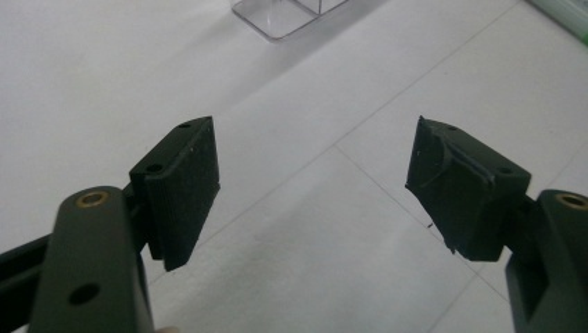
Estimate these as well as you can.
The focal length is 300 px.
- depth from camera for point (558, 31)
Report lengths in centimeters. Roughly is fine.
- It's about 21 centimeters away.
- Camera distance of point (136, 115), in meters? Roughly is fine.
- Looks like 0.18 meters.
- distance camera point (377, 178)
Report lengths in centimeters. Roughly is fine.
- 16 centimeters.
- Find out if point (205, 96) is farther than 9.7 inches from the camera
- Nope
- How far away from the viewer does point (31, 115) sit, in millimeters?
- 182 millimeters from the camera.
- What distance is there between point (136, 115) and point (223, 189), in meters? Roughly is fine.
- ~0.08 meters
